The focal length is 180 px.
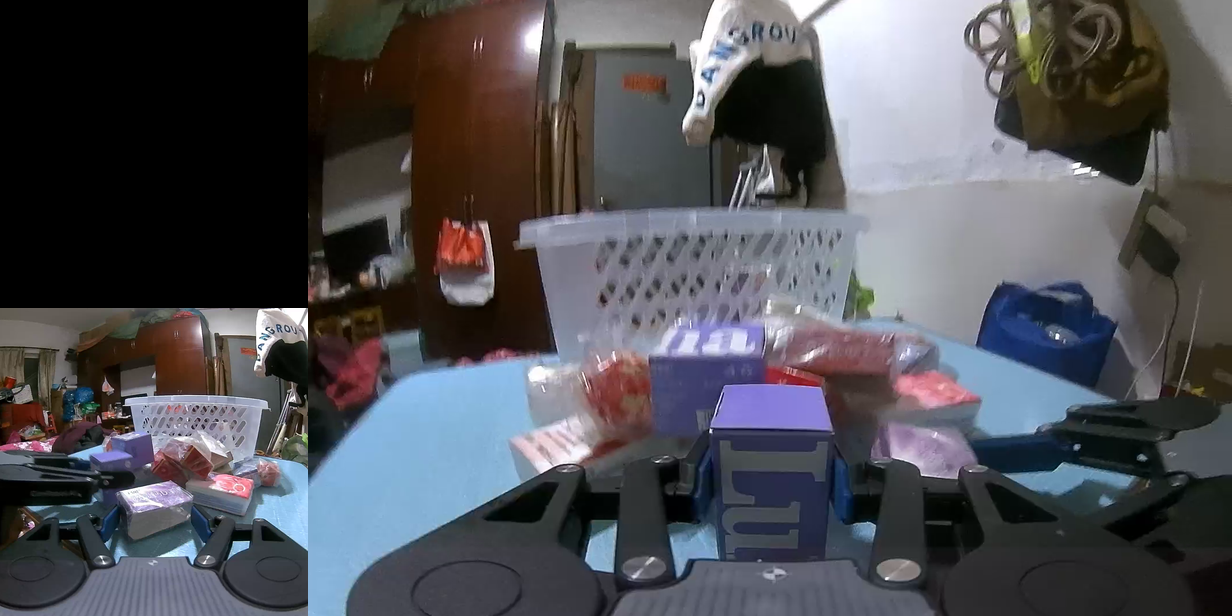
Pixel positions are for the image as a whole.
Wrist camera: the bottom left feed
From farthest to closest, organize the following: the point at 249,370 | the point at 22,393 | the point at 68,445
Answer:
the point at 22,393
the point at 249,370
the point at 68,445

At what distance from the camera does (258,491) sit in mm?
217

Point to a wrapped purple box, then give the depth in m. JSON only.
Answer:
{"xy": [155, 507], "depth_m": 0.121}

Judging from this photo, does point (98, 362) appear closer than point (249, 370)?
No

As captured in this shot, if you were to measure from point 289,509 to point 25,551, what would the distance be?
24.9cm

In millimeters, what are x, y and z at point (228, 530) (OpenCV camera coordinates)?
(37, 34, 77)

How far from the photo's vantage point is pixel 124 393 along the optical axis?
11.009 feet

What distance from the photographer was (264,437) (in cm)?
221.7

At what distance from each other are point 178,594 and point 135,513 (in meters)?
0.076

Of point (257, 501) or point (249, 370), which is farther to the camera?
point (249, 370)

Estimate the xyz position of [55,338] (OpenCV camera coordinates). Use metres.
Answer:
(-2.247, -2.837, 2.826)

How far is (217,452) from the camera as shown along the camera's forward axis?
21.4 centimetres

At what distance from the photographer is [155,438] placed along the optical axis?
34.5 cm

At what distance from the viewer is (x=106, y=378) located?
3.014 meters

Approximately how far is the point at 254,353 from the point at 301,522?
2764mm

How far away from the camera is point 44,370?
2.902 meters

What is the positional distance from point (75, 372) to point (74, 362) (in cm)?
25.2

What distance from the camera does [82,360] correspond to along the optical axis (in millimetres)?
3069
